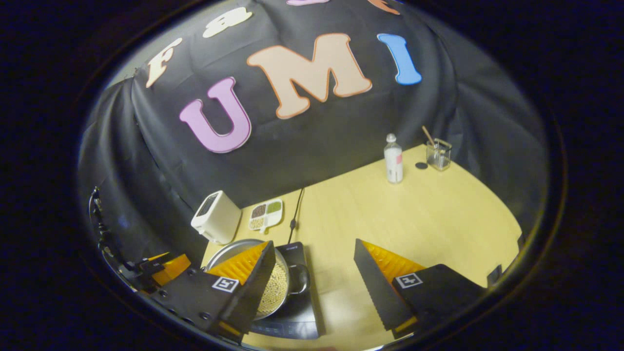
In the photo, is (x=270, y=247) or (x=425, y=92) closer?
(x=270, y=247)

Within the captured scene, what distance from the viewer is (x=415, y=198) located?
41.7cm

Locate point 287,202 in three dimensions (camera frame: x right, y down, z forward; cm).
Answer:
(-10.4, 11.0, 64.1)

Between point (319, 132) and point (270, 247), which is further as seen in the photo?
point (319, 132)

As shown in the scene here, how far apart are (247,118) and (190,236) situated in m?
0.854

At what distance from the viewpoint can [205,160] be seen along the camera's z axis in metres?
0.499

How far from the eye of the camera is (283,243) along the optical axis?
0.457 metres

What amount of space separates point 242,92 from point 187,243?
0.966 m

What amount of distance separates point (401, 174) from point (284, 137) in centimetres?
43.4

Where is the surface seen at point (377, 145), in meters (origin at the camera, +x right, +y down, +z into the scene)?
(0.268, -0.159, 0.593)

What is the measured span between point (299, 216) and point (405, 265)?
488 mm

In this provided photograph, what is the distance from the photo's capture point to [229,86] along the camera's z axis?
1.204 ft

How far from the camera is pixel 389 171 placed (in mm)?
488

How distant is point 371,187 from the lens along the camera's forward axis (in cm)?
54.1

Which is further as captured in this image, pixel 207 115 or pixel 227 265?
pixel 207 115

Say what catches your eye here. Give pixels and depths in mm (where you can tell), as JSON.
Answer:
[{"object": "induction cooktop", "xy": [297, 312]}, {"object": "tabletop", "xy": [415, 219], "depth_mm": 357}]

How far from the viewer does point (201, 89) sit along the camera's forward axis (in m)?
0.345

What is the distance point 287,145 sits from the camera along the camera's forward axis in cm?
53.2
